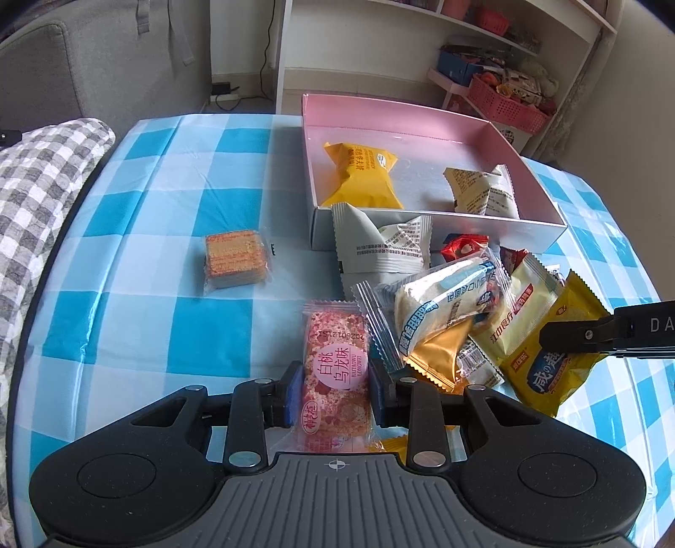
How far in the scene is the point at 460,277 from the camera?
0.616 feet

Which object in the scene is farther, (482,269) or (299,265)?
(299,265)

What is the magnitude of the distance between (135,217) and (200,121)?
166 millimetres

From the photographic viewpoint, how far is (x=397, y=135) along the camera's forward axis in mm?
353

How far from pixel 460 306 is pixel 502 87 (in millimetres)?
995

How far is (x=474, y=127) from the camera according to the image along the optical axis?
1.154ft

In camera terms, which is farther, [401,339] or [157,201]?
[157,201]

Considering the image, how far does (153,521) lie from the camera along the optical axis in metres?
0.037

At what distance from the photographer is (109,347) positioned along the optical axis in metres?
0.170

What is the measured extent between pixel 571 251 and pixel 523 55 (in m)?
1.104

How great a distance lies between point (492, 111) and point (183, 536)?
3.850 ft

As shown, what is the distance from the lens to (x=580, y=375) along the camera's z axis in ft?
0.429

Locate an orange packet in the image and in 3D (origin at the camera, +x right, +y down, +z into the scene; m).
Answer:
(359,175), at (0.016, -0.088, 0.226)

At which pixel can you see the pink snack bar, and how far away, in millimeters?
(336, 371), 138 millimeters

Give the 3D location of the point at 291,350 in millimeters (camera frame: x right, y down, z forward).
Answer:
(-30, 37, 198)

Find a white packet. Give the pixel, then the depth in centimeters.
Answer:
[481, 192], 24.5 centimeters

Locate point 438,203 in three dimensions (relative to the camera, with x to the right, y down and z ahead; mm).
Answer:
(100, -89, 296)

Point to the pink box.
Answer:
[422, 122]

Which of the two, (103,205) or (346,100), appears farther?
(346,100)

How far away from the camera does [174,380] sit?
0.563 ft

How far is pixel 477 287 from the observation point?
0.195 meters
